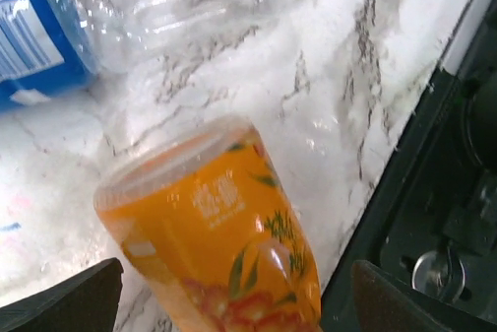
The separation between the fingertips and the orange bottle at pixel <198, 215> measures 43 millimeters.
